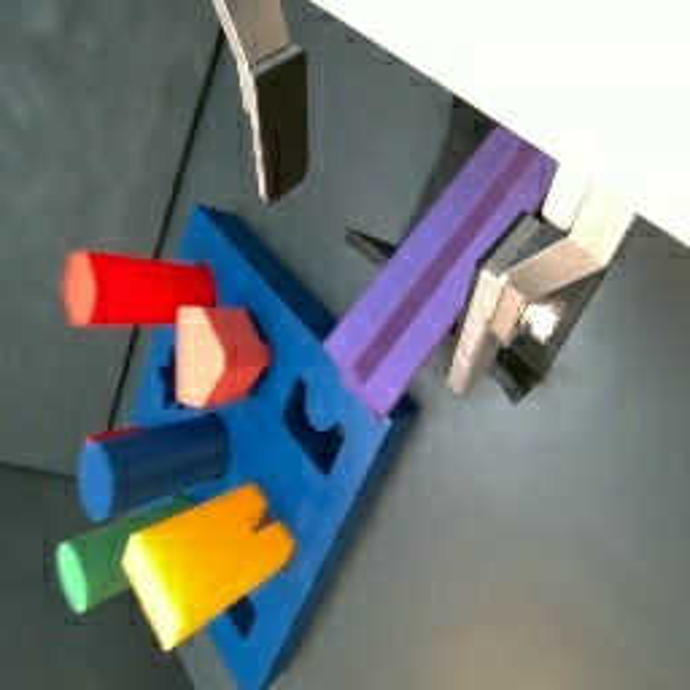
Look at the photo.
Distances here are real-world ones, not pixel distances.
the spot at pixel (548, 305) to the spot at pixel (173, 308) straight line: 263 millimetres
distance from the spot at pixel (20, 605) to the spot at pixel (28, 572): 28 millimetres
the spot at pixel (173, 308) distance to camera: 323 millimetres
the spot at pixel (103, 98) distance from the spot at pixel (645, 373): 477 millimetres
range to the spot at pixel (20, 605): 440 millimetres
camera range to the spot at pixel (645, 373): 237 millimetres
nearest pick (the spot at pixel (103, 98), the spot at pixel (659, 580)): the spot at pixel (659, 580)
